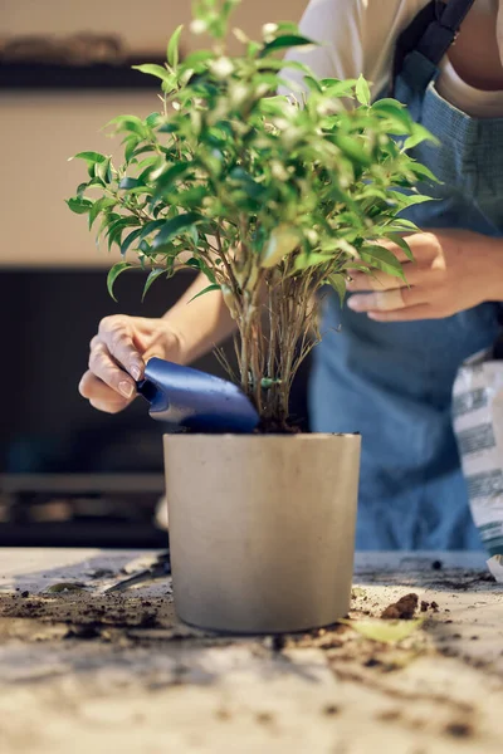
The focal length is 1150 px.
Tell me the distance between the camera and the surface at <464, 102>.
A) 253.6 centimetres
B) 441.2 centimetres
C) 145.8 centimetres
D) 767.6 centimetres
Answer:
C) 145.8 centimetres
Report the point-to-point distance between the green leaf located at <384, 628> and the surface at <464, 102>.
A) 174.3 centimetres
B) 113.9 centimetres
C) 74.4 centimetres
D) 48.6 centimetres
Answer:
C) 74.4 centimetres
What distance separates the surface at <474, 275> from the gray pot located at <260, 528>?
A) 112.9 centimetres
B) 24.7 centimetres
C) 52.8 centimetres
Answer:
C) 52.8 centimetres
